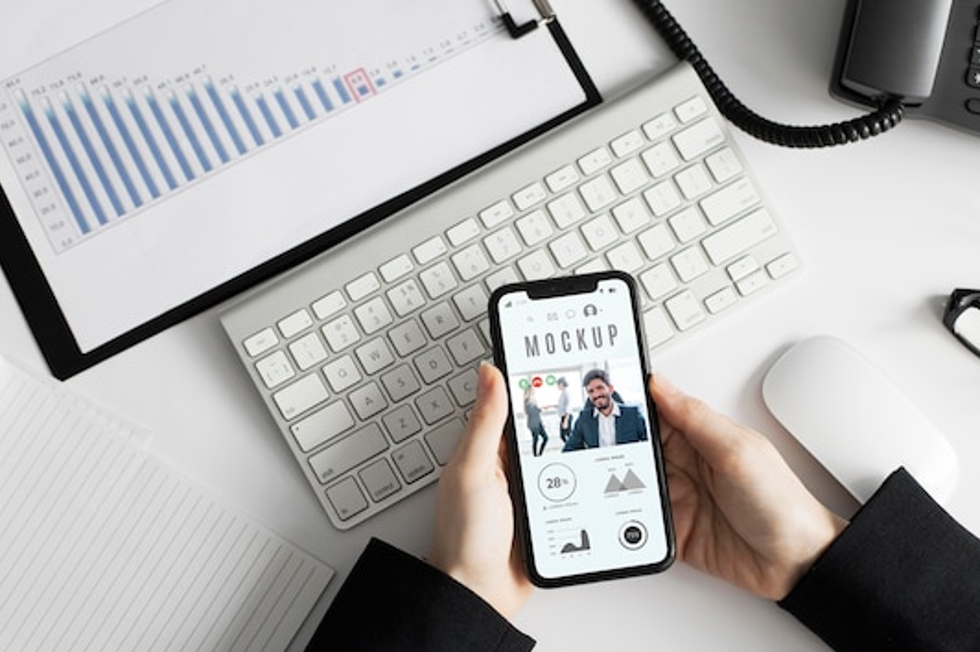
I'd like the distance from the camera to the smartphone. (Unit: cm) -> 78.4 cm
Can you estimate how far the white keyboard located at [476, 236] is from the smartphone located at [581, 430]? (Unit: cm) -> 11.4 cm
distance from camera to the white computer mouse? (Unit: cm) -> 79.8 cm
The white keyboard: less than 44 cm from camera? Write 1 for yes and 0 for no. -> 0
